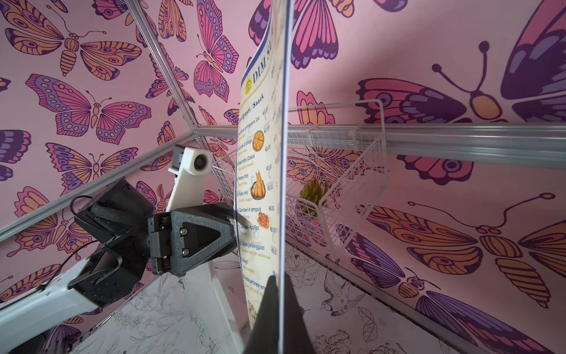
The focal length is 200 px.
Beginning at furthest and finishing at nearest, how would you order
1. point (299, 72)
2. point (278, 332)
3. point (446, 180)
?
point (299, 72) > point (446, 180) > point (278, 332)

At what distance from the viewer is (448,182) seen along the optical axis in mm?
278

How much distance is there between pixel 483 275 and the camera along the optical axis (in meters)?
0.308

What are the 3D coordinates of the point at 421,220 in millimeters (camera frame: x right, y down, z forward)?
(243, 75, 338)

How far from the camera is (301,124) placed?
429 millimetres

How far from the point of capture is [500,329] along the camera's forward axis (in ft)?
1.082

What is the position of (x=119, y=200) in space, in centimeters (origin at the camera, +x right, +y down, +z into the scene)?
(-20.5, 3.2, 25.7)

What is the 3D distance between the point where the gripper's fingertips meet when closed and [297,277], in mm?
557

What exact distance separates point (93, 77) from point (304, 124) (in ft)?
2.353

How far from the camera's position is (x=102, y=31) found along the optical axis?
640mm

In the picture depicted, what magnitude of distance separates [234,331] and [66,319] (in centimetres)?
24.9

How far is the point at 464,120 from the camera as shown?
235 millimetres

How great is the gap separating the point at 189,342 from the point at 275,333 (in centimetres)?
65.6

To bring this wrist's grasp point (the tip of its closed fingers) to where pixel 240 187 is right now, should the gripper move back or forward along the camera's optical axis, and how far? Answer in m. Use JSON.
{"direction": "forward", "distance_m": 0.081}

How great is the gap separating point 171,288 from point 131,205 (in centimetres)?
59.3

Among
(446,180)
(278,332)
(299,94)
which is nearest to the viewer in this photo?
(278,332)

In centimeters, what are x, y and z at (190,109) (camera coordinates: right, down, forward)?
(-35.7, -24.4, 81.6)

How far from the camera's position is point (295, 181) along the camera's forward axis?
0.554 meters

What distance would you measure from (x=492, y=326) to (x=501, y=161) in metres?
0.316

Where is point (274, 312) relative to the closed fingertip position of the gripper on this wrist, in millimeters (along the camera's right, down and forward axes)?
(-2, -5, -24)

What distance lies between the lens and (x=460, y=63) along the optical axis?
0.214 m

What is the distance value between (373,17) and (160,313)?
0.880 m

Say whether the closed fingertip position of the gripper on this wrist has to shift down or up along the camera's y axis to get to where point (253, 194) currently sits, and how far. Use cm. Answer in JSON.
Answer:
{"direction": "up", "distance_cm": 3.6}

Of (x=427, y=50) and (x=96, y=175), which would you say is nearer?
(x=427, y=50)

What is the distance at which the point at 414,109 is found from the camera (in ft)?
0.869

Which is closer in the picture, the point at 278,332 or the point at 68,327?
the point at 278,332

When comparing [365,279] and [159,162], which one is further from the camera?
[159,162]
